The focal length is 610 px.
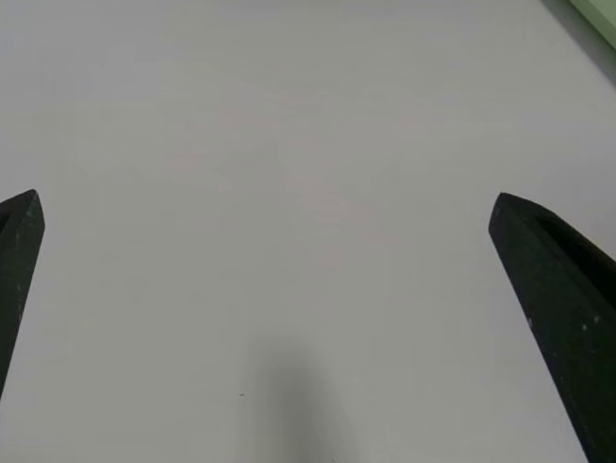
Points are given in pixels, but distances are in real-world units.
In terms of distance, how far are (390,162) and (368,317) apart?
3.31 inches

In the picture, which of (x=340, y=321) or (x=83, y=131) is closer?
(x=340, y=321)

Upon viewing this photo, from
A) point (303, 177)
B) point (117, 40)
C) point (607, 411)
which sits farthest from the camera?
point (117, 40)

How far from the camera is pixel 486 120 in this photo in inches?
11.65

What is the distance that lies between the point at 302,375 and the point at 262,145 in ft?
0.40

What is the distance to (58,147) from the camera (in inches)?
11.08

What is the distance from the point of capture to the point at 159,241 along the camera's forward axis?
9.46 inches

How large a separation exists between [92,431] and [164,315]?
4.8cm

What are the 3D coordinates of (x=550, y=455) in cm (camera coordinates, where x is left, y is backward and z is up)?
(-6.8, -18.6, -6.4)

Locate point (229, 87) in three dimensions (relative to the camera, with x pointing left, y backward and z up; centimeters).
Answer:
(4.2, -31.6, 7.6)

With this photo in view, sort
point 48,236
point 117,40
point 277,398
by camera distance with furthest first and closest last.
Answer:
point 117,40, point 48,236, point 277,398

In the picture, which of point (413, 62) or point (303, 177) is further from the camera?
point (413, 62)

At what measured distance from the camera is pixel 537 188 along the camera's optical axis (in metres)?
0.26

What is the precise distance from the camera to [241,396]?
0.20 metres

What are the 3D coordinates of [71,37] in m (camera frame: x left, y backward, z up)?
(0.145, -0.356, 0.119)

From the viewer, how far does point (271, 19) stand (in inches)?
14.38

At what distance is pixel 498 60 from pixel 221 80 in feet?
0.47

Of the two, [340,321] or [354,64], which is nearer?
[340,321]

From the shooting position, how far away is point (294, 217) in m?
0.25

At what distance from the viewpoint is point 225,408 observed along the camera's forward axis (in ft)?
0.63

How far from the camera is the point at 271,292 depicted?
0.22 metres

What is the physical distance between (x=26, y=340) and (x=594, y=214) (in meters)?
0.22

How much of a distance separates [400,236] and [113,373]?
0.391ft
